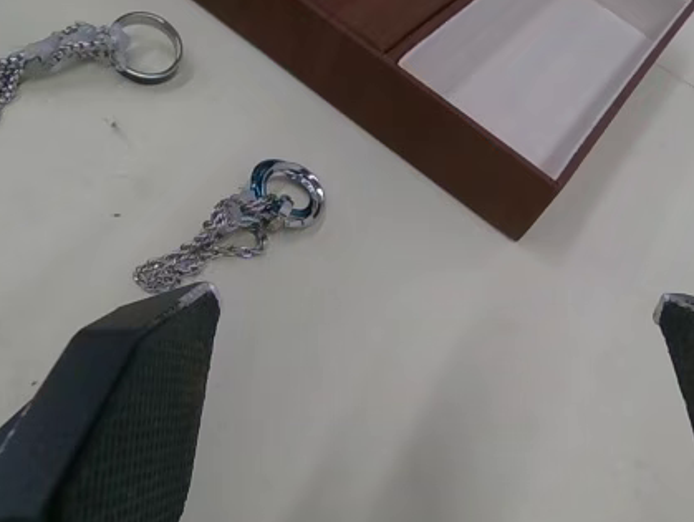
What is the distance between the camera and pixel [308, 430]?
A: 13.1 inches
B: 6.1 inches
B
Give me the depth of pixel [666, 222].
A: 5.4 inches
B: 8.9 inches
B
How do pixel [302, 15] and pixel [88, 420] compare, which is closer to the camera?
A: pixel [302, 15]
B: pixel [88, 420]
B
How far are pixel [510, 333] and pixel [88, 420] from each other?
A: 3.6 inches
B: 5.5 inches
B
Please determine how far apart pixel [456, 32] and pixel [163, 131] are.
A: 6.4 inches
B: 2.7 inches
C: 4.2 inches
C
